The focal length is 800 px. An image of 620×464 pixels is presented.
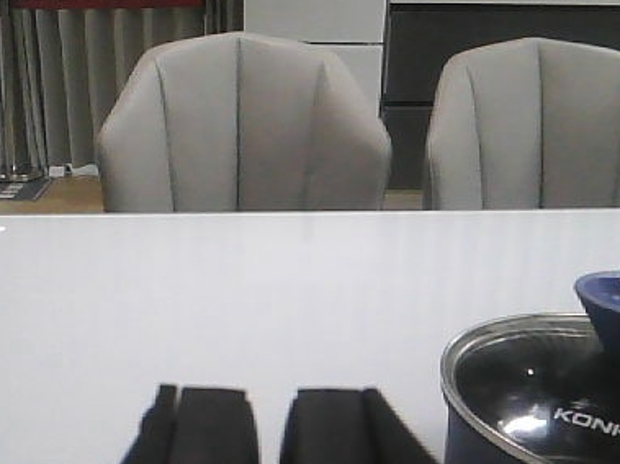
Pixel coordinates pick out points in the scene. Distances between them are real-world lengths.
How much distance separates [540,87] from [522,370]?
112.7 centimetres

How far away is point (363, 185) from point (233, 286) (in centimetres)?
63.9

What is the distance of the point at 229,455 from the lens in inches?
3.63

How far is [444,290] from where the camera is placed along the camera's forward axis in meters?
0.728

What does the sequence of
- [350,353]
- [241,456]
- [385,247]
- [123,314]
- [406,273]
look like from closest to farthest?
[241,456], [350,353], [123,314], [406,273], [385,247]

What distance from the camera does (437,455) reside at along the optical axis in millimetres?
477

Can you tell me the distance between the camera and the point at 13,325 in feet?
2.045

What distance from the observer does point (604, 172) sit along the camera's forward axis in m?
1.407

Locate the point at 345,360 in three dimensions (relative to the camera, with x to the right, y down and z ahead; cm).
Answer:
(2.6, 9.4, 58.8)

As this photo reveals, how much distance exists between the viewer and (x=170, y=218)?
0.909 m

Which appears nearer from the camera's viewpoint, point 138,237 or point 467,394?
point 467,394

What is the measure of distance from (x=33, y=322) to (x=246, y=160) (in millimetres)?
805

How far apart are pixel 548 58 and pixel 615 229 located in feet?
2.054

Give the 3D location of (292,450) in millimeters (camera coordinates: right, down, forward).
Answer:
(-2, 26, 97)

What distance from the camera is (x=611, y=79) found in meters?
1.414

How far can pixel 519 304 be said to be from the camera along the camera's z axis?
70.1 cm

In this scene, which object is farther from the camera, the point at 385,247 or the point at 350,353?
the point at 385,247

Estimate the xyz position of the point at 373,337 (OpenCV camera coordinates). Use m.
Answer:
(0.050, 0.082, 0.626)

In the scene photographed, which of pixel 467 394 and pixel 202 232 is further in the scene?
pixel 202 232

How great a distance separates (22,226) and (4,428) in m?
0.424

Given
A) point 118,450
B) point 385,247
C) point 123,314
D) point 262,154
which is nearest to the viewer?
point 118,450

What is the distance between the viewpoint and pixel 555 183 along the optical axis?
1.428 m

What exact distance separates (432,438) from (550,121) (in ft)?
3.424
